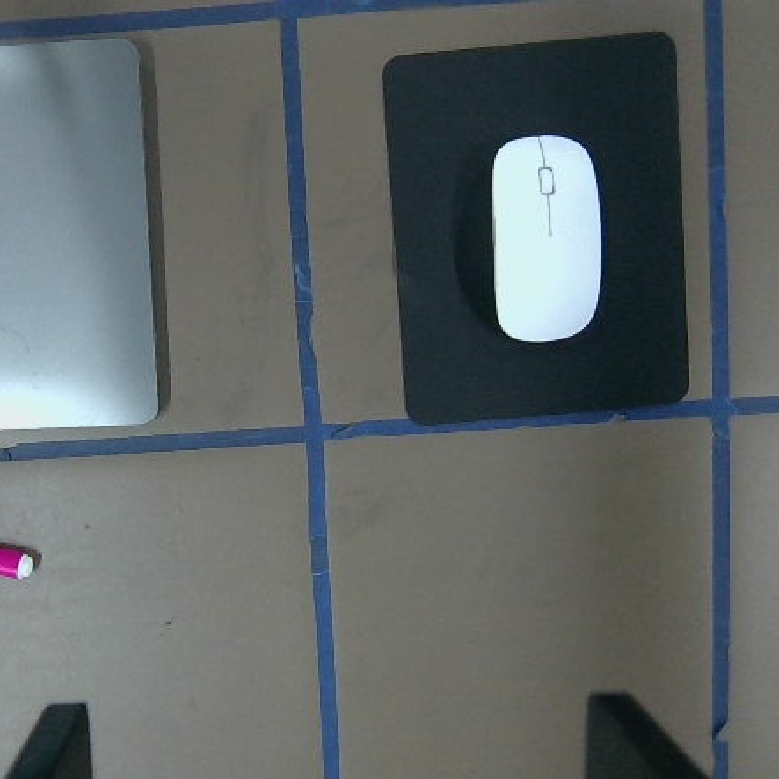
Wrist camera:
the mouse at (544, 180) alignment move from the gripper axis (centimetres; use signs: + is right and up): (13.5, 16.3)
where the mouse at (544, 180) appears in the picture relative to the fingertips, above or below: above
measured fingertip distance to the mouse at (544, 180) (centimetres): 36.7
